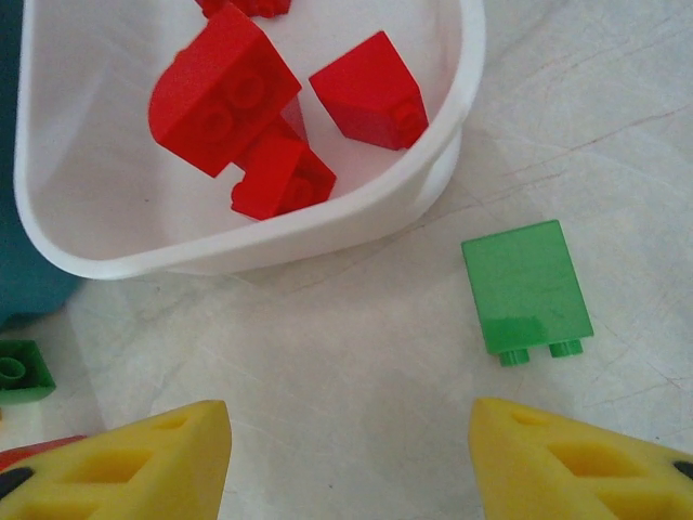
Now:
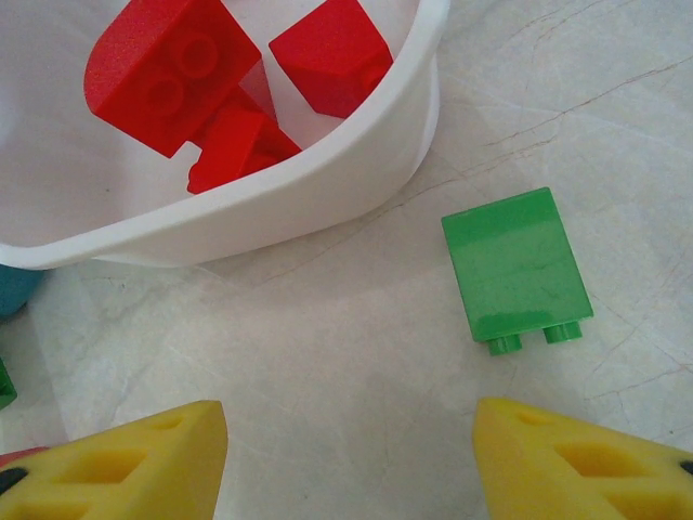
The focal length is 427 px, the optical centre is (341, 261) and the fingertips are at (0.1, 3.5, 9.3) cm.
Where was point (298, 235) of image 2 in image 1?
[328, 251]
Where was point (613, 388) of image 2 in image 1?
[608, 398]
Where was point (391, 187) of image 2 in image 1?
[415, 214]
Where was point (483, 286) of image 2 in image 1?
[497, 305]
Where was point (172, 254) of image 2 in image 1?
[213, 266]
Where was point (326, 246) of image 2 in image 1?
[353, 261]
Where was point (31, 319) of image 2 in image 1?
[69, 317]
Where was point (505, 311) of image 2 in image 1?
[515, 328]
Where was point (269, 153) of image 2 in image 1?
[302, 174]
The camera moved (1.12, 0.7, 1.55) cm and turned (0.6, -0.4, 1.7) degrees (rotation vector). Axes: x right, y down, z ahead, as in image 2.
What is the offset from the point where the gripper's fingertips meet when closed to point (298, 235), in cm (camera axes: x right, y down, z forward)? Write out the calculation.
Same point in image 1: (328, 251)
Lens distortion: small
Corrected for the turn = (328, 251) rotated by (-0.6, 0.4, -1.7) degrees = (331, 256)
Shift in x = 331 − 298 = 33 px
Pixels from centre = 331 − 341 = -10 px
Depth = (focal length × move right − pixels from centre × move ahead) ÷ shift = (427 × 1.12 − (-10) × 1.55) ÷ 33 = (478.24 − (-15.5)) ÷ 33 = 493.74 ÷ 33 = 15.0 cm
Right of the camera = (x − centre x) × depth ÷ focal length = (298 − 341) × 15.0 ÷ 427 = -1.5 cm
Down from the camera = (y − centre y) × depth ÷ focal length = (235 − 261) × 15.0 ÷ 427 = -0.9 cm
Offset = (right, down, depth) − fingertips = (-1.5, -0.9, 15.0) − (0.1, 3.5, 9.3) = (-1.6, -4.4, 5.7) cm
Between the fingers? no
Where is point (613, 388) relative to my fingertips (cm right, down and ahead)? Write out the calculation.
Same point in image 1: (608, 398)
Lens distortion: small
Corrected for the turn = (608, 398) rotated by (-0.6, 0.4, -1.7) degrees = (617, 395)
Shift in y = 395 − 388 = 7 px, too small to triangulate
Estimated depth ≈ 11.8 cm
Right of the camera = (x − centre x) × depth ÷ focal length = (613 − 341) × 11.8 ÷ 427 = 7.5 cm
Down from the camera = (y − centre y) × depth ÷ focal length = (388 − 261) × 11.8 ÷ 427 = 3.5 cm
Offset = (right, down, depth) − fingertips = (7.5, 3.5, 11.8) − (0.1, 3.5, 9.3) = (7.4, 0.0, 2.5) cm
Between the fingers? no
